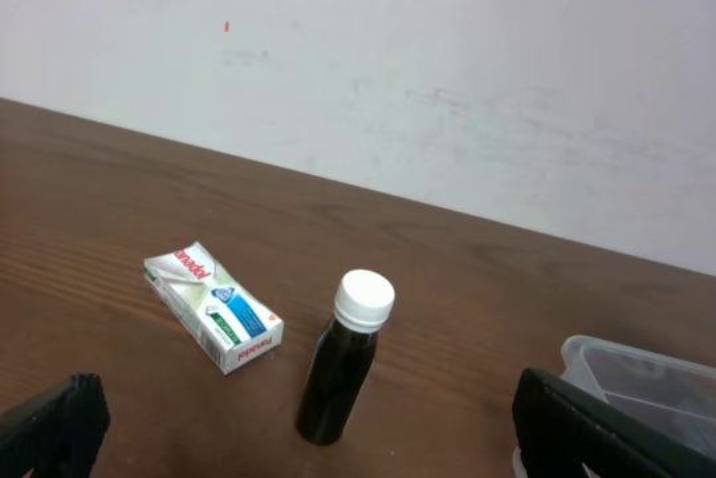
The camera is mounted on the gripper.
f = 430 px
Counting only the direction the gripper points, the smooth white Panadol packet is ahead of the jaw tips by 7 in.
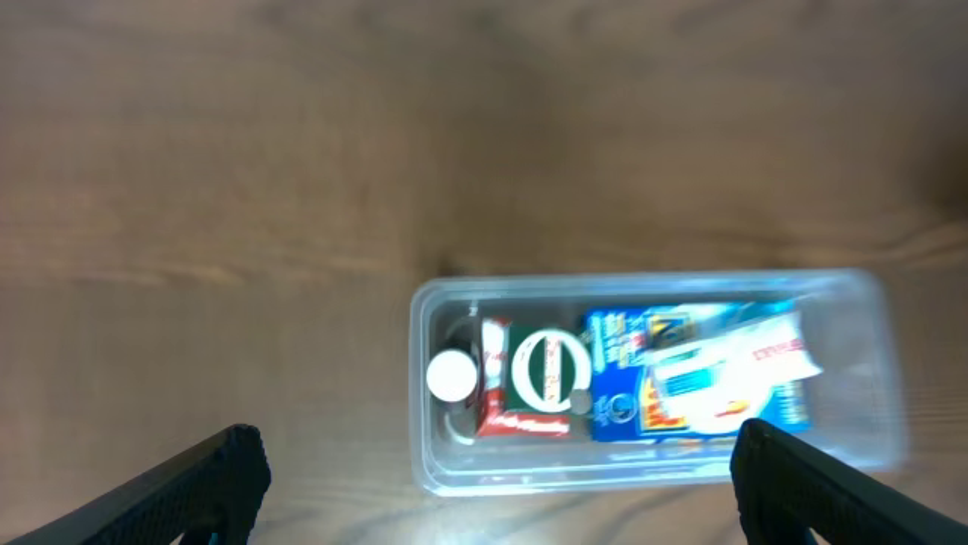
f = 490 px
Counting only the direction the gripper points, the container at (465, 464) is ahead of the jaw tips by 8 in.
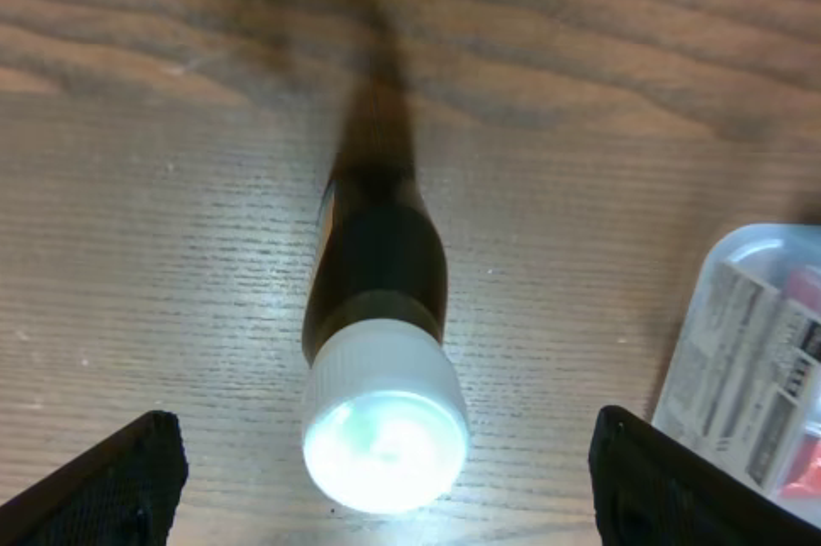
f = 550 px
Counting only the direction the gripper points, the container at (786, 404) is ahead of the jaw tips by 2 in.
